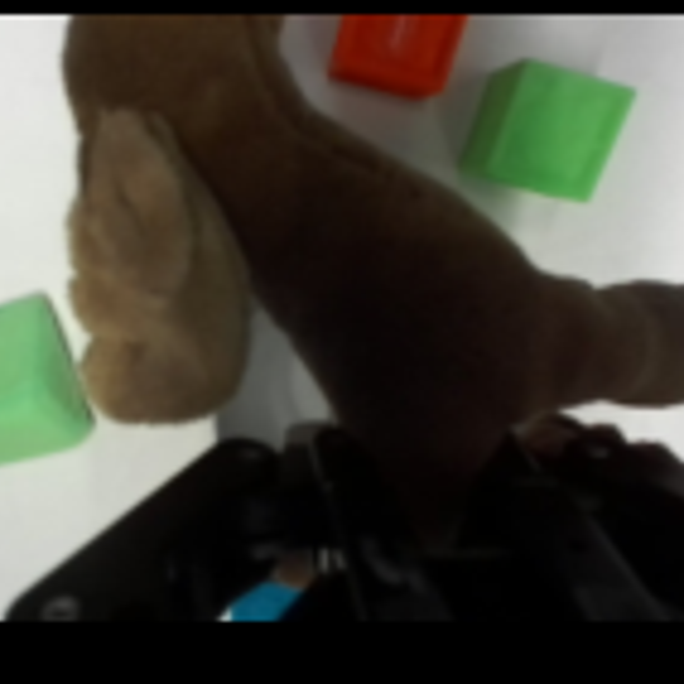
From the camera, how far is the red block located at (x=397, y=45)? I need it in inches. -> 10.7
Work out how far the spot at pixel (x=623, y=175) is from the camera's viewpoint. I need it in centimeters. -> 35.1
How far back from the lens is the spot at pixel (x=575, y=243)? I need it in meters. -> 0.360
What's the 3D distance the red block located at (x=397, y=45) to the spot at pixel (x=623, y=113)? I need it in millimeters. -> 112
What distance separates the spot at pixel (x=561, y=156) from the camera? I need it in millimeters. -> 294
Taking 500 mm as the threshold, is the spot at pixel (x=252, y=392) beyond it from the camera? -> Nope
